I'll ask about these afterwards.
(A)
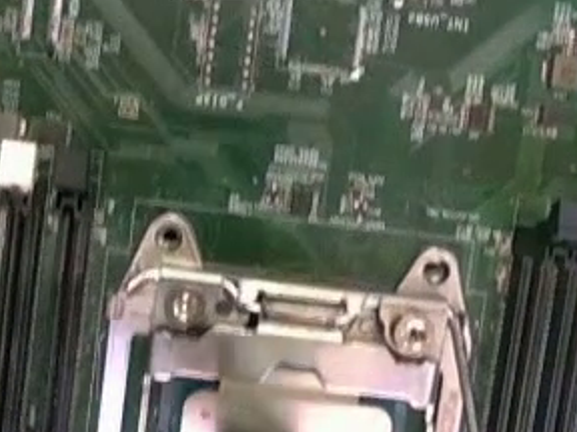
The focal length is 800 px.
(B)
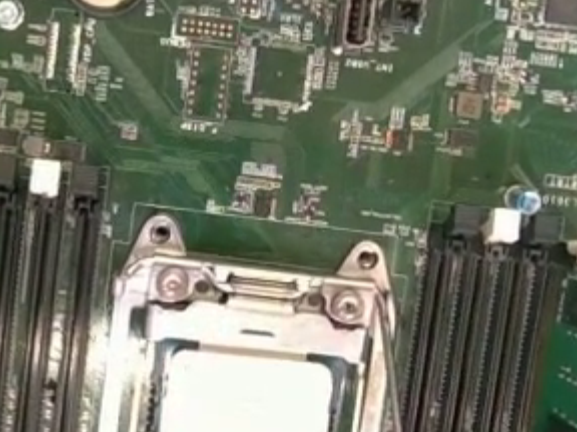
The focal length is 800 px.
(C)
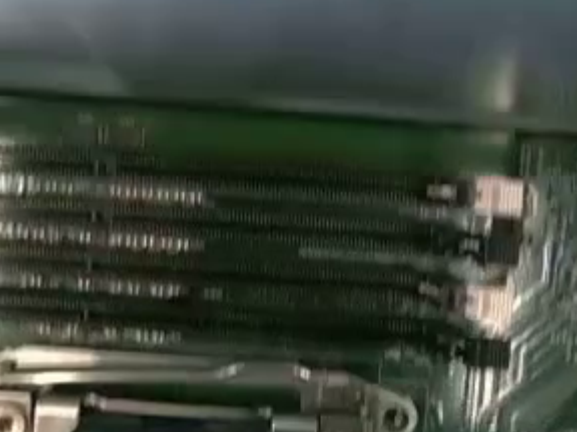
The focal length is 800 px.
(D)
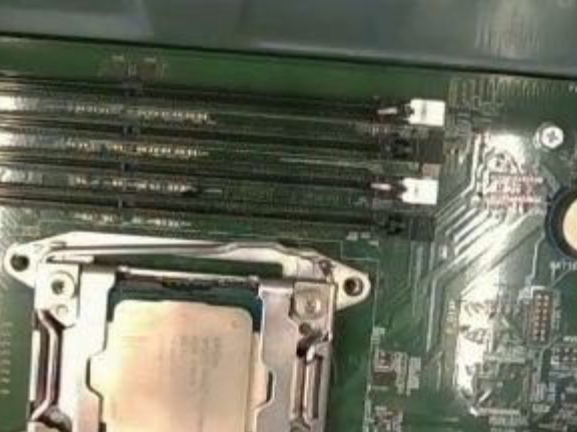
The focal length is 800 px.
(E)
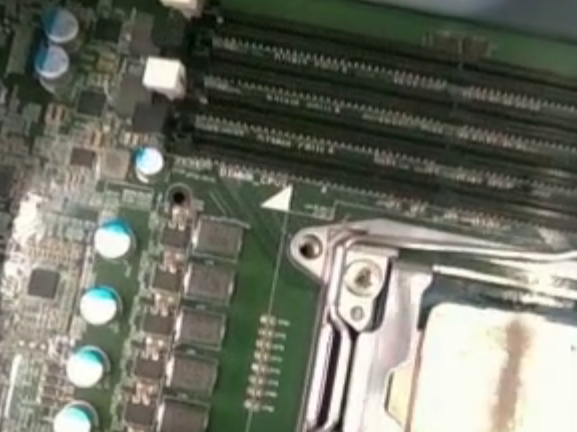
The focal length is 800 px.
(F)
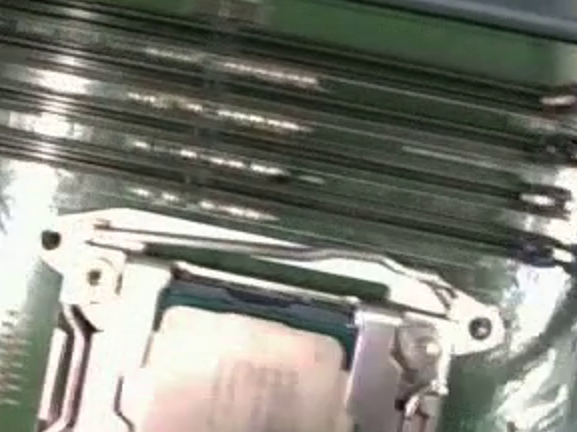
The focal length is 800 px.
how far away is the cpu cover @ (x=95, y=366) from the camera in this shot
About 16.7cm
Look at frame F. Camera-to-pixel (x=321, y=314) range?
About 16.8cm
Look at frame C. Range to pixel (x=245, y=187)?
About 16.7cm
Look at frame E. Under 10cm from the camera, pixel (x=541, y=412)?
No
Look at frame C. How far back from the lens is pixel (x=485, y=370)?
About 17.6cm
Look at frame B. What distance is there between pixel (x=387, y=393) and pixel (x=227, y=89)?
About 9.3cm
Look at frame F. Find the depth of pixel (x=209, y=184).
About 16.9cm
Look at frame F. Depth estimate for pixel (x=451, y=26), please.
About 16.8cm
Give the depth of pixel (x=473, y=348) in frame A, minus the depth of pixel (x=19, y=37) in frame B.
-2.8cm
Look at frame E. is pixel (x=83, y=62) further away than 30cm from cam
No
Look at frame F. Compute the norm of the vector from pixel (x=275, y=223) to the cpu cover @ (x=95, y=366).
About 4.9cm
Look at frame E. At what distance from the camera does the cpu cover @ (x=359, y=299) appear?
About 18.3cm
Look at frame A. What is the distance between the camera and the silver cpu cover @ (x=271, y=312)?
About 16.1cm
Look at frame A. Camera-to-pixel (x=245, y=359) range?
About 16.0cm
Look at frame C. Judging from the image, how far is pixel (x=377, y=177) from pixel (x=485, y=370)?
About 4.8cm
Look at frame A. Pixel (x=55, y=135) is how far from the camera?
About 15.7cm
